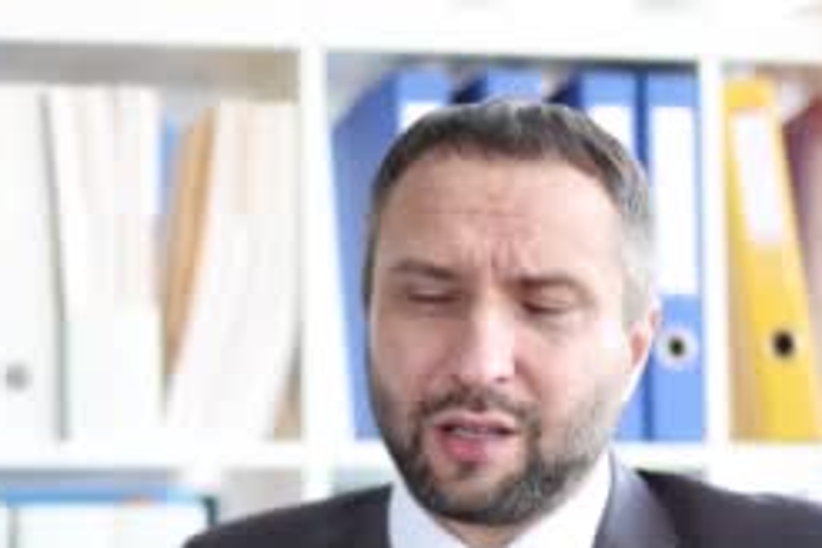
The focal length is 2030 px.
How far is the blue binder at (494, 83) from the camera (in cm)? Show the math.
Opposite edges: (454, 94), (546, 89)
Real size ~ 10.1 cm
Apparent size = sqrt((546 - 454)**2 + (94 - 89)**2) = 92 px
Distance = focal length * real size / apparent size = 2030 * 10.1 / 92 = 222.9 cm
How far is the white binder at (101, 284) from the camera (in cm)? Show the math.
Opposite edges: (103, 86), (101, 438)
Real size ~ 38.0 cm
Apparent size = sqrt((103 - 101)**2 + (438 - 86)**2) = 352 px
Distance = focal length * real size / apparent size = 2030 * 38.0 / 352 = 219.1 cm
